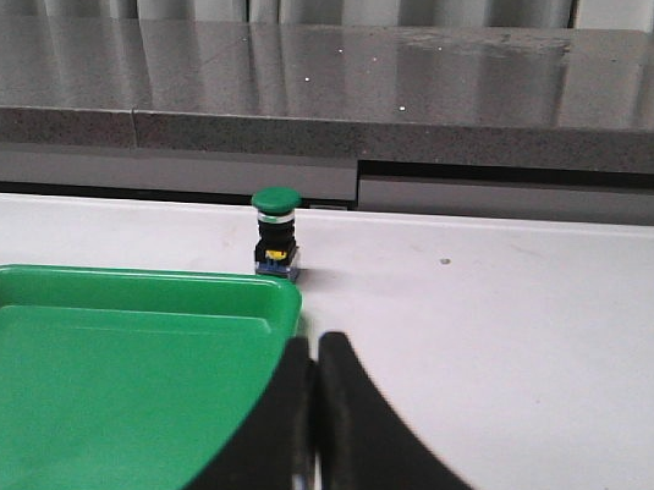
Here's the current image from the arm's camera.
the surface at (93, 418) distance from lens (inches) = 14.0
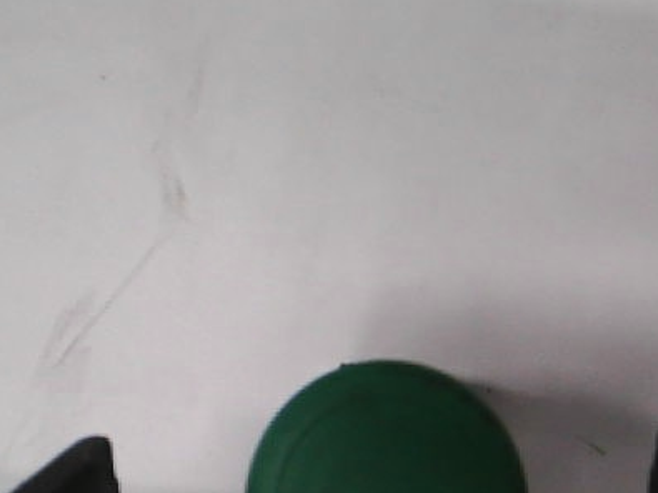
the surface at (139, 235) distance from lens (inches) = 7.5
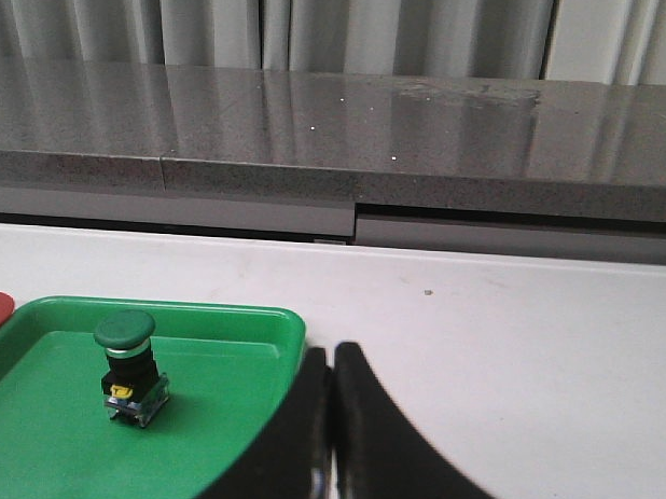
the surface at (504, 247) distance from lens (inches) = 24.0
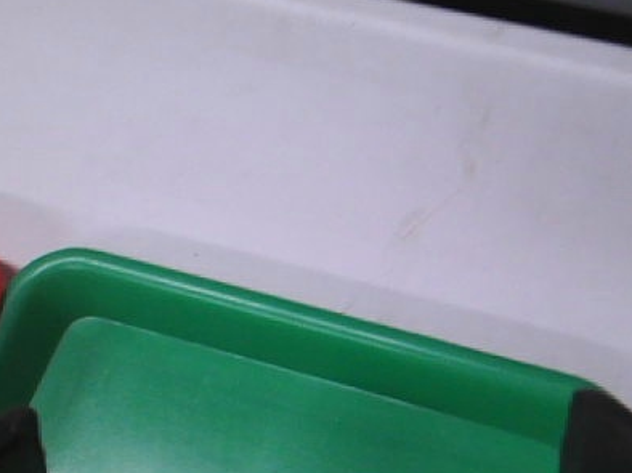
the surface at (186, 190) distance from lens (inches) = 13.7
